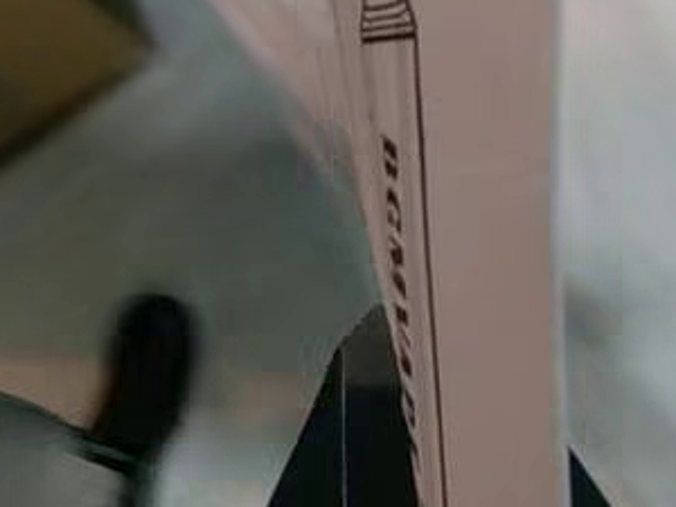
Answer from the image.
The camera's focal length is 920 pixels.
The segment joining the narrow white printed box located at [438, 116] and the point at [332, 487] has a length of 33mm.
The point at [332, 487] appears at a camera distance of 74mm.
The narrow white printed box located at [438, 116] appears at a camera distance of 55mm.
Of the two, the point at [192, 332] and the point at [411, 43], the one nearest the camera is the point at [411, 43].
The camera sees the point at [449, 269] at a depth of 57mm.
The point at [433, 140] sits 56mm from the camera.
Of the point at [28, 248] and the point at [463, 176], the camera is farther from the point at [28, 248].
